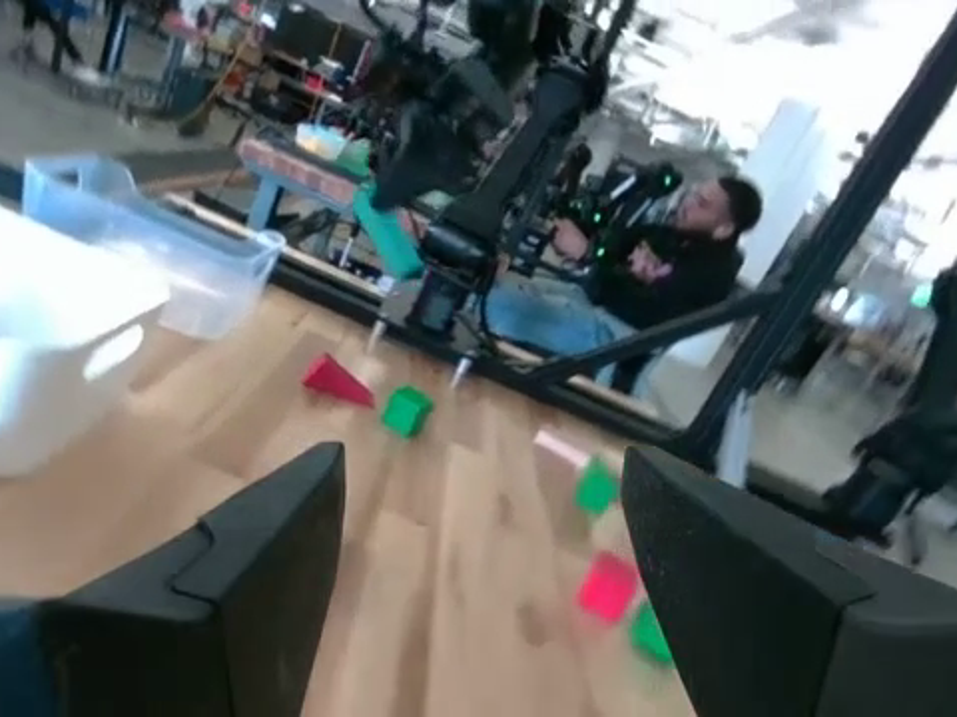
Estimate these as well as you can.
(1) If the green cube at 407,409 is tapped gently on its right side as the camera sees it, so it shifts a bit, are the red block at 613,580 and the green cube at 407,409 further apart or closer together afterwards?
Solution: Further apart
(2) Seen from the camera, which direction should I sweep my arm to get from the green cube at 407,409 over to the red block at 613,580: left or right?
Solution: Right
